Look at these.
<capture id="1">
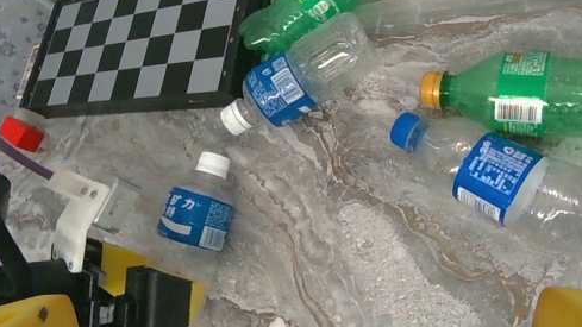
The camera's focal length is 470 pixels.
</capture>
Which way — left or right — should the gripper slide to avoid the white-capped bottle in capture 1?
right
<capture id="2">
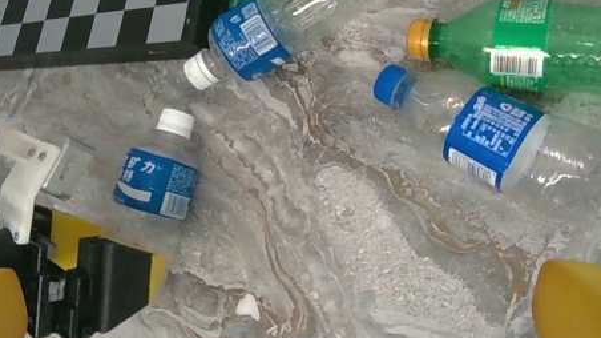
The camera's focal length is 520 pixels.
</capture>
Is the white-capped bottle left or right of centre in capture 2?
left
